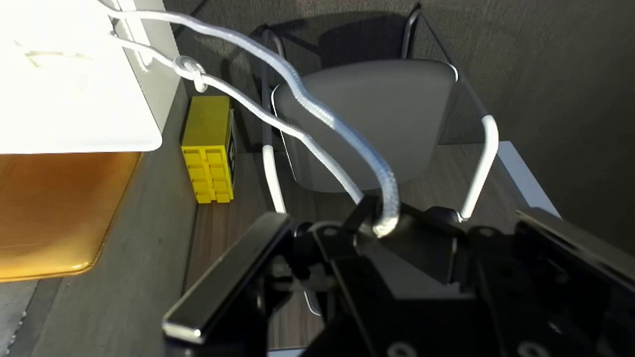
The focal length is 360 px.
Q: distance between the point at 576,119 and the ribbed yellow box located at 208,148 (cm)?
Around 159 centimetres.
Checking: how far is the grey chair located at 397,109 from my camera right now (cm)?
Around 99 centimetres.
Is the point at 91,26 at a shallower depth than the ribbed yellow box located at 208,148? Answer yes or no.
Yes.
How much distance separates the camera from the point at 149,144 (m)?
Around 0.45 metres.
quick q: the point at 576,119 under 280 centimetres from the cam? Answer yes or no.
Yes.
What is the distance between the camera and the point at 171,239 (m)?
Around 1.15 metres.
